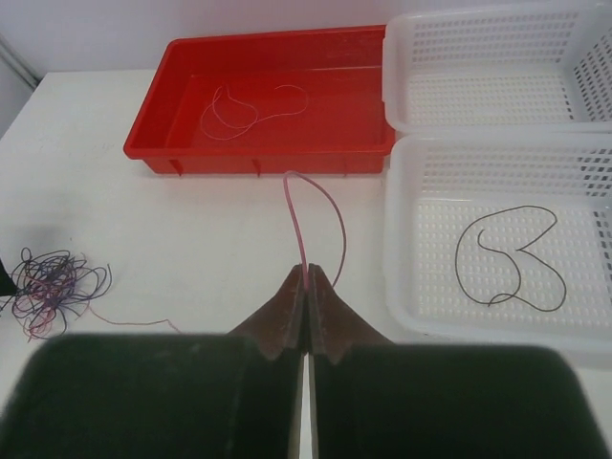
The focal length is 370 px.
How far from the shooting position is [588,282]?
471 millimetres

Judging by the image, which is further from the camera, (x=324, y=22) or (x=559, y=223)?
(x=324, y=22)

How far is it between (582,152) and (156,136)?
0.665 metres

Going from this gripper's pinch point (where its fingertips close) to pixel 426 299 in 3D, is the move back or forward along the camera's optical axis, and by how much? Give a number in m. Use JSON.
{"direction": "forward", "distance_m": 0.340}

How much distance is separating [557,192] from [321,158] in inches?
13.42

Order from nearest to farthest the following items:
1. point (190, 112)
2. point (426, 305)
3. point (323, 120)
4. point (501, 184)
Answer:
point (426, 305)
point (501, 184)
point (323, 120)
point (190, 112)

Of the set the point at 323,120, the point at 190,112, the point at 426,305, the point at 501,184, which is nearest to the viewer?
the point at 426,305

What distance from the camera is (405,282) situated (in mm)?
453

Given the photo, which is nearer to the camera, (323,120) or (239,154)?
(239,154)

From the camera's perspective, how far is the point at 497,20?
1.994 ft

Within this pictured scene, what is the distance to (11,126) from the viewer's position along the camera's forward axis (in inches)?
31.95

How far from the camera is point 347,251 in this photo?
0.545 m

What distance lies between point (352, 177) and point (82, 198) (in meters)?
0.488

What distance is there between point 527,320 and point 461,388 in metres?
0.512

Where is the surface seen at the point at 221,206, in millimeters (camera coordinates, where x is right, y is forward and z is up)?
(-142, 618, 47)

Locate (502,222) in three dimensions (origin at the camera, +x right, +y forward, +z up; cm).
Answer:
(27.7, 52.5, 1.7)

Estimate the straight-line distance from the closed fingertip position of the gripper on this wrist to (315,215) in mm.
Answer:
435

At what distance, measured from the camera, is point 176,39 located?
0.732 m

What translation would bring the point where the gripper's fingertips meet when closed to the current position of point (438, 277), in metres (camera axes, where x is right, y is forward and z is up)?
(0.178, 0.352, -0.041)

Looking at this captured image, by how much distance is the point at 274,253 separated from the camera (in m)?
0.561

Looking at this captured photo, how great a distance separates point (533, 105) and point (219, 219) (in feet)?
1.818

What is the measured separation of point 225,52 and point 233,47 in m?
0.023

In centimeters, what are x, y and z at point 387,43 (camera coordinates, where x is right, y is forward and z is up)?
(13.1, 60.1, 30.9)

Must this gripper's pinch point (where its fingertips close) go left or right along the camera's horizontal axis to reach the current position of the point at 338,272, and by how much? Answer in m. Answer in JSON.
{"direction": "right", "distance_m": 0.047}

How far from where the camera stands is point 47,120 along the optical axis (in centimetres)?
80.0

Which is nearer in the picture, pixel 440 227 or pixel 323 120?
pixel 440 227

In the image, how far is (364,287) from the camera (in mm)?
515
